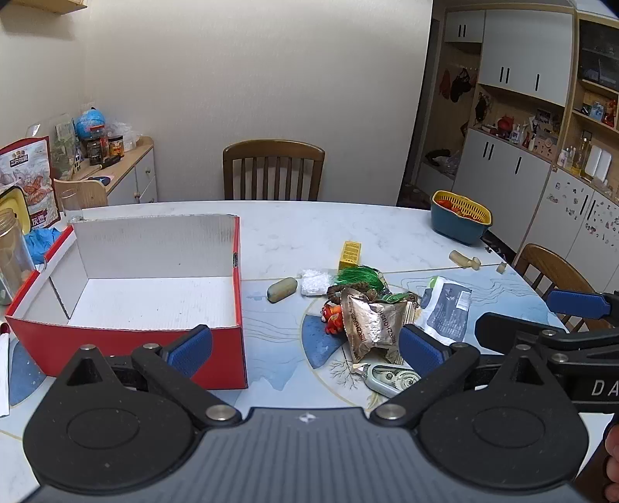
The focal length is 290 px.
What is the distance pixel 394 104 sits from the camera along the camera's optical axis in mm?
1261

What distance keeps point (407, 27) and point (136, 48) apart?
4.126 feet

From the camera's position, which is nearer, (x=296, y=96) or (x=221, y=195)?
(x=296, y=96)

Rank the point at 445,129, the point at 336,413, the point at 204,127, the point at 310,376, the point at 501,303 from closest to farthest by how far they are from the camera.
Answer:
the point at 336,413 < the point at 310,376 < the point at 501,303 < the point at 204,127 < the point at 445,129

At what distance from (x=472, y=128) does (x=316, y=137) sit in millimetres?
1889

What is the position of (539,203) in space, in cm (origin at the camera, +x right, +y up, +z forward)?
(175.0, 40.2, 161.6)

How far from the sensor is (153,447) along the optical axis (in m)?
0.041

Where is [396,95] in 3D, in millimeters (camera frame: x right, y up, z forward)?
(451, 808, 1236)

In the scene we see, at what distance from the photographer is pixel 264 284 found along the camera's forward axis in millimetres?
452

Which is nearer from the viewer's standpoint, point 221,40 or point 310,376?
point 310,376

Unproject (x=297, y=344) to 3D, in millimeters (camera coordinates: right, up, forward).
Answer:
(-11, -112, 361)

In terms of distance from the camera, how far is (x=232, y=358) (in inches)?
10.15

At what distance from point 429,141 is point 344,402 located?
11.063 ft

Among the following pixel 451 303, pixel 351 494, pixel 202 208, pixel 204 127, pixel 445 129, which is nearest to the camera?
pixel 351 494

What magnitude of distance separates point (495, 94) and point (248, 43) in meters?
2.401

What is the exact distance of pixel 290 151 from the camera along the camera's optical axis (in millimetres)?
1218

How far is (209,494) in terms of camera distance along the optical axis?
0.033 m

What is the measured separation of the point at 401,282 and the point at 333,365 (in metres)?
0.224

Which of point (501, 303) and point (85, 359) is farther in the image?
point (501, 303)

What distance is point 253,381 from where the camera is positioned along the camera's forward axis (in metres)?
0.307

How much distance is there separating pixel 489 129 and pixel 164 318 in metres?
2.938

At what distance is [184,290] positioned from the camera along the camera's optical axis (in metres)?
0.413

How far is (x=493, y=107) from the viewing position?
83.37 inches
